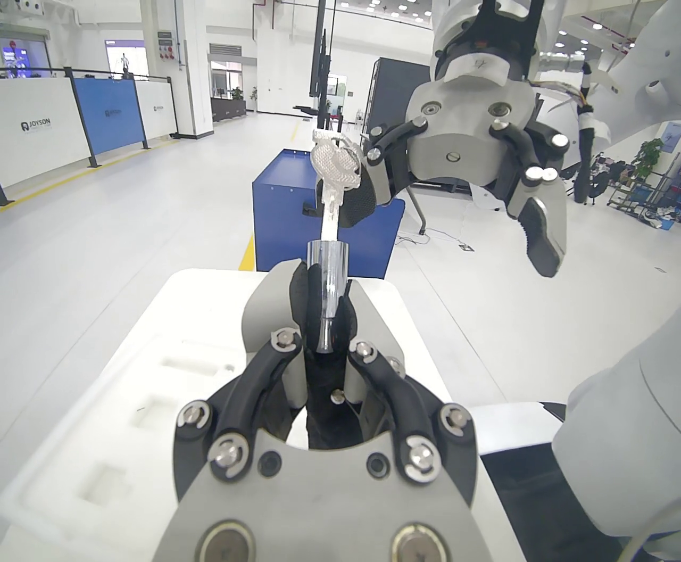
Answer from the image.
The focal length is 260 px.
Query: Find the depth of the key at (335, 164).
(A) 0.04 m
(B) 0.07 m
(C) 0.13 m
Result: (C) 0.13 m
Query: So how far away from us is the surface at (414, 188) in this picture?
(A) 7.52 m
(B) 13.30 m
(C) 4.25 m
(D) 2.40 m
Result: (C) 4.25 m
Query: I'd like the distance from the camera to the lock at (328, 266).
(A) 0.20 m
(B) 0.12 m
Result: (B) 0.12 m
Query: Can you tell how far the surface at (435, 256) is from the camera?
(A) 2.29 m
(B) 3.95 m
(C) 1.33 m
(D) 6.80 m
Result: (A) 2.29 m
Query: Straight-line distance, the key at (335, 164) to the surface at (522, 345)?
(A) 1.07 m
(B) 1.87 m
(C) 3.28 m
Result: (B) 1.87 m
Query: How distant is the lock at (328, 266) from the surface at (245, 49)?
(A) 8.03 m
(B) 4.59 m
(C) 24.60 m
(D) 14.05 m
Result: (A) 8.03 m
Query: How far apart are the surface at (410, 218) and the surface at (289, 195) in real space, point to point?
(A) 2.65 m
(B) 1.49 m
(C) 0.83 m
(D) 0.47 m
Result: (A) 2.65 m
